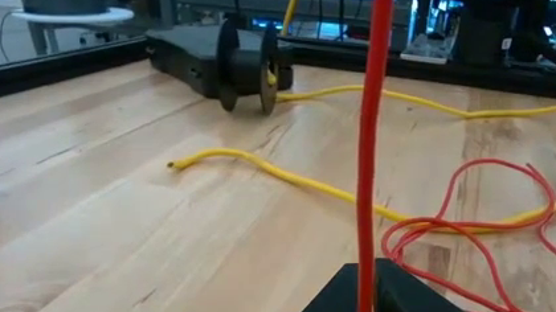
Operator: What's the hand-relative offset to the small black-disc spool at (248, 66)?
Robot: 7.0 cm to the left, 4.6 cm up, 24.1 cm forward
